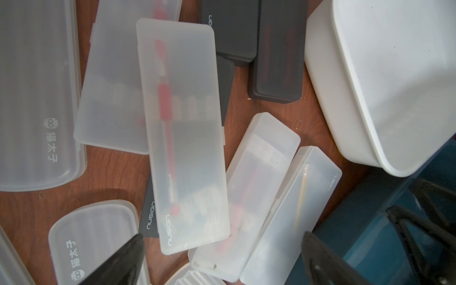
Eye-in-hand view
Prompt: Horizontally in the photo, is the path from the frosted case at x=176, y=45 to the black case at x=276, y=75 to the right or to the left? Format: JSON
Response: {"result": "right"}

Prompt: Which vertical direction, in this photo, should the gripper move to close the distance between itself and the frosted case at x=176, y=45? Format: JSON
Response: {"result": "up"}

